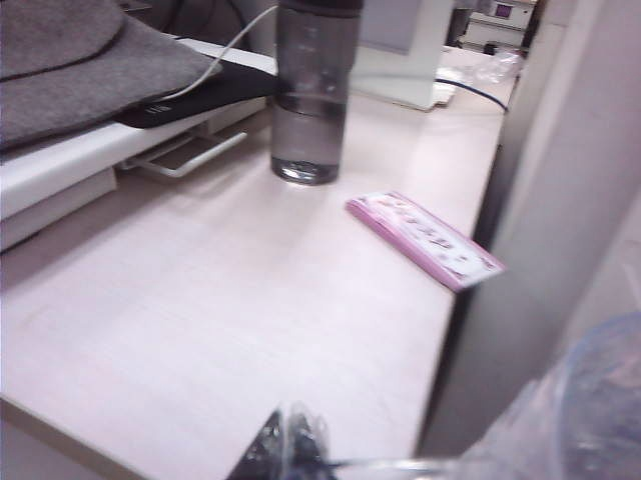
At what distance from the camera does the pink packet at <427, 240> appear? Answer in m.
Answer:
0.366 meters
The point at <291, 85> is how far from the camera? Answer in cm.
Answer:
39.5 centimeters
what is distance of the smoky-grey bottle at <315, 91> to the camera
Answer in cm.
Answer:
39.3 centimeters
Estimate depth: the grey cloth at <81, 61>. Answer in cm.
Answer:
41.5 centimeters
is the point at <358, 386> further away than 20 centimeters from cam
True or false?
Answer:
true
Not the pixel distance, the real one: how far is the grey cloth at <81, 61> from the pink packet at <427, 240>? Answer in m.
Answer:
0.349 meters
